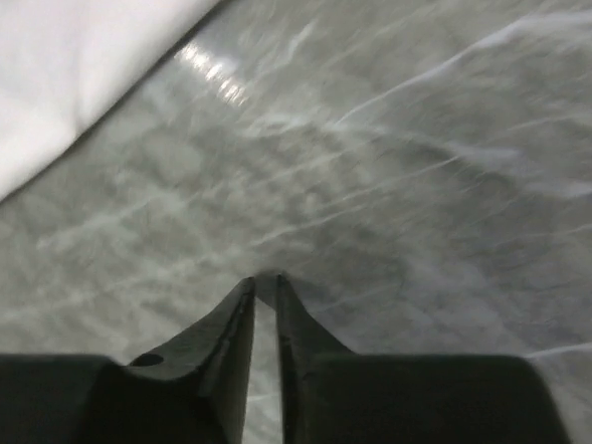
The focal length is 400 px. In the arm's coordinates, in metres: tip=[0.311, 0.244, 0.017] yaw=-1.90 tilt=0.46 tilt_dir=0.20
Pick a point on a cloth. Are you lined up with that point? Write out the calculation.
Cloth: pixel (39, 67)
Where the gripper would land: (266, 283)
Gap right in the image ≈ -0.077 m
Gap up in the image ≈ 0.076 m
Image right, in the arm's axes = (cos(yaw), sin(yaw)) = (cos(-1.90), sin(-1.90)) = (-0.323, -0.946)
Image up, in the arm's axes = (-sin(yaw), cos(yaw)) = (0.946, -0.323)
Move = gap right × image right + gap up × image up = -0.077 × (-0.323, -0.946) + 0.076 × (0.946, -0.323) = (0.097, 0.048) m
Target = tip + move = (0.311, 0.244) + (0.097, 0.048) = (0.408, 0.292) m
Distance to move = √(0.097² + 0.048²) = 0.108 m
Lined up (within 0.02 m)? 0.108 ≥ 0.02, so no
